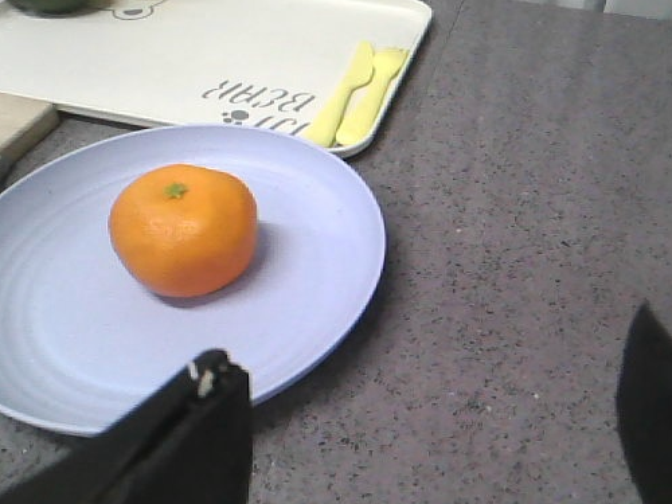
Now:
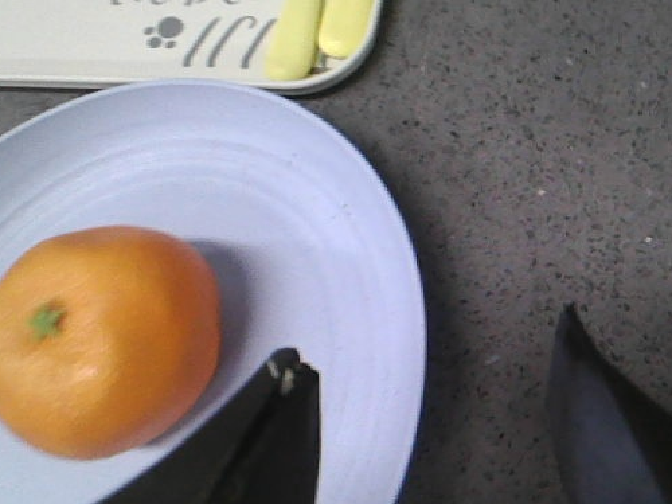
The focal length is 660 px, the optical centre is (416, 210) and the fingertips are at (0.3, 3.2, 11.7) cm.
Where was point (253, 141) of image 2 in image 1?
[287, 171]
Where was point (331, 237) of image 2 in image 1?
[327, 227]
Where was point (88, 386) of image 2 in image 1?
[190, 227]
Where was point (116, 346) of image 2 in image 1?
[212, 210]
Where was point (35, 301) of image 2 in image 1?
[170, 182]
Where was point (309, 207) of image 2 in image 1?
[316, 210]
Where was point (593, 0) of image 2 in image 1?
[502, 150]
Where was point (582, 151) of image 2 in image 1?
[486, 216]
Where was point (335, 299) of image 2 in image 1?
[324, 256]
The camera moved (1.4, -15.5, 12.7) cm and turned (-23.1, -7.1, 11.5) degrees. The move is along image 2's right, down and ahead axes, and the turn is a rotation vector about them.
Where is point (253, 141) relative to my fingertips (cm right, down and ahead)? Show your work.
Same point in image 1: (287, 171)
Lens distortion: small
Corrected for the turn = (287, 171) rotated by (23.1, 7.1, -11.5) degrees = (328, -92)
Shift in y = -92 - 141 = -233 px
Pixels from centre = -92 - 210 = -302 px
Depth = (focal length * move down - pixels from centre * move ahead) / shift = (660 * (-15.5) - (-302) * 12.7) / (-233) = (-10230 - (-3835.4)) / (-233) = -6394.6 / (-233) = 27.4 cm
Right of the camera = (x - centre x) * depth / focal length = (253 - 416) * 27.4 / 660 = -6.8 cm
Down from the camera = (y - centre y) * depth / focal length = (141 - 210) * 27.4 / 660 = -2.9 cm
Offset = (right, down, depth) - fingertips = (-6.8, -2.9, 27.4) - (0.3, 3.2, 11.7) = (-7.1, -6.1, 15.7) cm
Would closing now pinch that exact spot? no
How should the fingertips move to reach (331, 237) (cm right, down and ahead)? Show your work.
Same point in image 1: (327, 227)
Lens distortion: small
Corrected for the turn = (327, 227) rotated by (23.1, 7.1, -11.5) degrees = (384, -38)
Shift in y = -38 - 237 = -275 px
Pixels from centre = -38 - 210 = -248 px
Depth = (focal length * move down - pixels from centre * move ahead) / shift = (660 * (-15.5) - (-248) * 12.7) / (-275) = (-10230 - (-3149.6)) / (-275) = -7080.4 / (-275) = 25.7 cm
Right of the camera = (x - centre x) * depth / focal length = (331 - 416) * 25.7 / 660 = -3.3 cm
Down from the camera = (y - centre y) * depth / focal length = (237 - 210) * 25.7 / 660 = 1.1 cm
Offset = (right, down, depth) - fingertips = (-3.3, 1.1, 25.7) - (0.3, 3.2, 11.7) = (-3.6, -2.1, 14.0) cm
Would closing now pinch that exact spot? no
